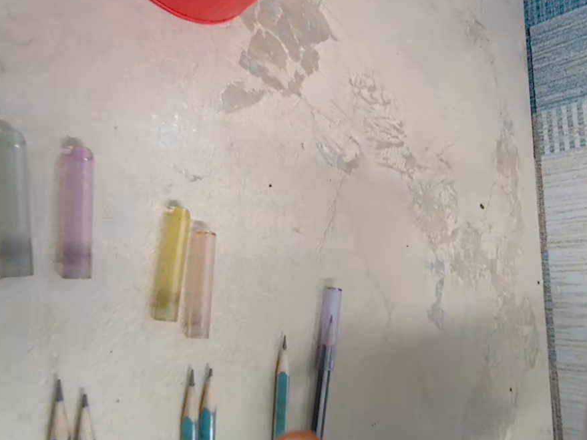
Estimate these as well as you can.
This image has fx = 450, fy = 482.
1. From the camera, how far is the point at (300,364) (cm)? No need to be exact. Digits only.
25
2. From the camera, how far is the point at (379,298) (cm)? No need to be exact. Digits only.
32
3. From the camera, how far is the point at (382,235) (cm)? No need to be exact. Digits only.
33
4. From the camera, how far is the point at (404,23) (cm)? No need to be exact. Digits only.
40
